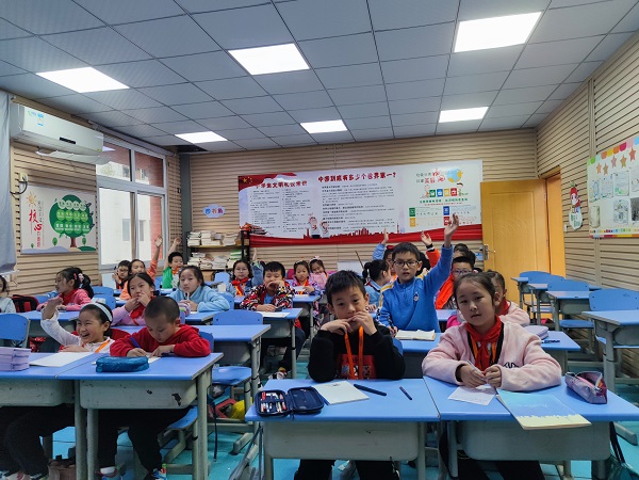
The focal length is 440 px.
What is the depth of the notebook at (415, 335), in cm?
244.4
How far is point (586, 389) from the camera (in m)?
1.442
